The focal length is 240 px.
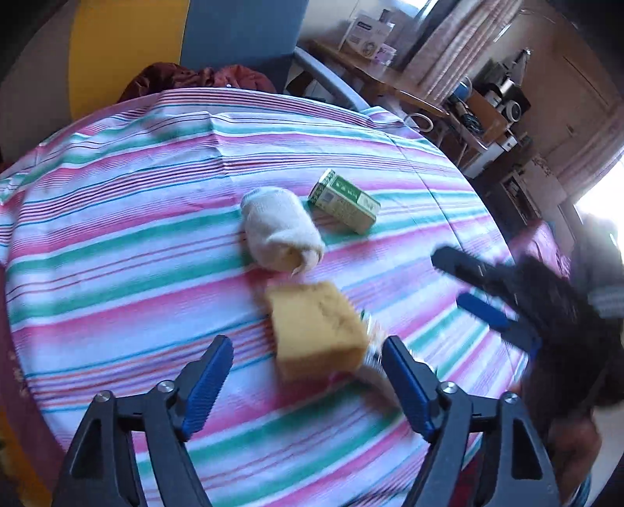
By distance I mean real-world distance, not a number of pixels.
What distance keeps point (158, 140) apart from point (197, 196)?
0.109 meters

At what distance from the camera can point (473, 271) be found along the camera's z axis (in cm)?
11.2

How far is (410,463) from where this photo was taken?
0.159m

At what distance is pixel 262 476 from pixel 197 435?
0.184ft

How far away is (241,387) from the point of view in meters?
0.154

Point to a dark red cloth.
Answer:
(195, 78)

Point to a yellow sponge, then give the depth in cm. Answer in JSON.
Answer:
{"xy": [316, 332], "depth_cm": 14.6}

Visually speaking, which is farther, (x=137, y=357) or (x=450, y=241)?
(x=450, y=241)

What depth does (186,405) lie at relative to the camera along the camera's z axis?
6.6 centimetres

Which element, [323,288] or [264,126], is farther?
[264,126]

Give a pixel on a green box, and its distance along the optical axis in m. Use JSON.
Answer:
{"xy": [345, 203], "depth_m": 0.232}

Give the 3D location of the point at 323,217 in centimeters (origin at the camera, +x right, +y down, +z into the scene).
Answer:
(1.8, -5.9, 24.8)

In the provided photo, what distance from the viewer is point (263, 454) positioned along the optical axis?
13.5 centimetres

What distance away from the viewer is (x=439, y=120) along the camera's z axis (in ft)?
3.845

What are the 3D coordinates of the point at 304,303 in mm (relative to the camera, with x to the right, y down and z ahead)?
(-1, 21, 166)

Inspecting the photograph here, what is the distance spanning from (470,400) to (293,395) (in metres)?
0.130

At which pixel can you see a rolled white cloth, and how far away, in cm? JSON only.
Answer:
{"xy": [279, 234], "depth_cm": 17.1}

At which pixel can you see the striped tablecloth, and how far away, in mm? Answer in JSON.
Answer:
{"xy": [129, 242], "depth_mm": 163}

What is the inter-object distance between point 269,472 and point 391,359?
0.417ft

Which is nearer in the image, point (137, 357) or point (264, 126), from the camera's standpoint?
point (137, 357)

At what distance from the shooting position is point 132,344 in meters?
0.136

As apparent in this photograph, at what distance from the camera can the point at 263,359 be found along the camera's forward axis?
168mm
